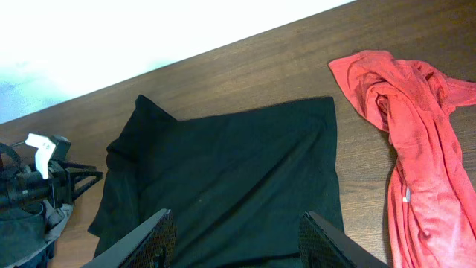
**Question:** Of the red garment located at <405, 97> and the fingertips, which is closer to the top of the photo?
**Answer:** the red garment located at <405, 97>

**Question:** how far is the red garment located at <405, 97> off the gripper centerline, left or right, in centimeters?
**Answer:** right 29.1

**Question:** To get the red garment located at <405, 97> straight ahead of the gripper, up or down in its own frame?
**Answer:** down

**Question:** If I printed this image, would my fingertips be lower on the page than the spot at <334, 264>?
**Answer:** no

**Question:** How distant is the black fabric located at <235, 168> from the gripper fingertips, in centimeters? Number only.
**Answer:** 42.6

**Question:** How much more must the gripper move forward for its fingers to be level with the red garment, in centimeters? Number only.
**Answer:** 33.3

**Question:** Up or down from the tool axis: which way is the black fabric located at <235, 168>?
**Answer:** down

